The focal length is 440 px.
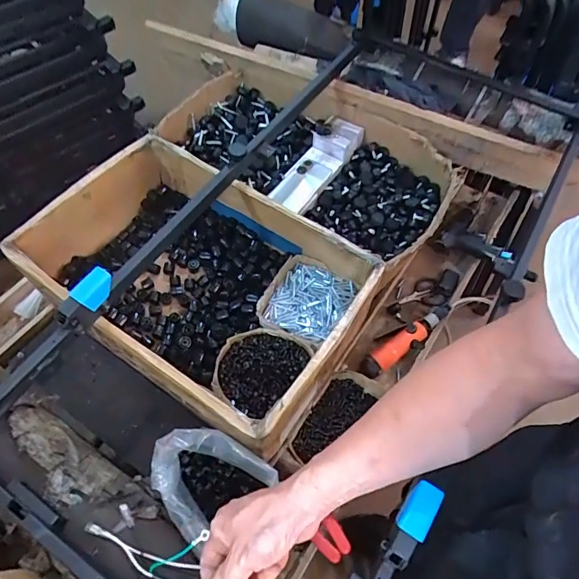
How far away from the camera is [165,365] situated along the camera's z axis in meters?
0.610

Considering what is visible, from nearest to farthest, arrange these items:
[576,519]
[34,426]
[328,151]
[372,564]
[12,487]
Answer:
[576,519] < [12,487] < [34,426] < [328,151] < [372,564]

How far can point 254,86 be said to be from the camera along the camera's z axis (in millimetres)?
1132

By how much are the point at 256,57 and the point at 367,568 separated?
1326mm

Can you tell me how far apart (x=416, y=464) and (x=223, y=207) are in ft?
2.092

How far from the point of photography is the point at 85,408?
750mm

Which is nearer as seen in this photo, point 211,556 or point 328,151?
point 211,556

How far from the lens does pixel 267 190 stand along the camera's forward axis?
1.008m

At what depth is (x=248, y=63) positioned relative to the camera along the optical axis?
1.074 m

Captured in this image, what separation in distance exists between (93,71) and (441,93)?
4.427 feet

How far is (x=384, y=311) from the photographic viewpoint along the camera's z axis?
91.4 centimetres

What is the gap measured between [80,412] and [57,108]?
1.409 m

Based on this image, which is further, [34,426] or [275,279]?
[275,279]

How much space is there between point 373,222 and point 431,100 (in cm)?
33.9

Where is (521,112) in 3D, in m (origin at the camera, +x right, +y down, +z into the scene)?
(0.470, -0.360, 0.896)

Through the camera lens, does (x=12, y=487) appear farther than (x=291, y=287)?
No

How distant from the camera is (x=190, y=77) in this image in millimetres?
1386

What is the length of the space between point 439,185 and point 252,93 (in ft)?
1.748

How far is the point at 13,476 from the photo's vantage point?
1.663 feet

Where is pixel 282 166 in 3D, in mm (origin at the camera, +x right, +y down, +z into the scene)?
(-16, -282, 1009)

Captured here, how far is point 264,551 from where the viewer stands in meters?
0.419

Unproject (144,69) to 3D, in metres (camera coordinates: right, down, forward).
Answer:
(-0.504, -0.766, 1.535)

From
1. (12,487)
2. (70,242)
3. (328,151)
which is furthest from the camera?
(328,151)
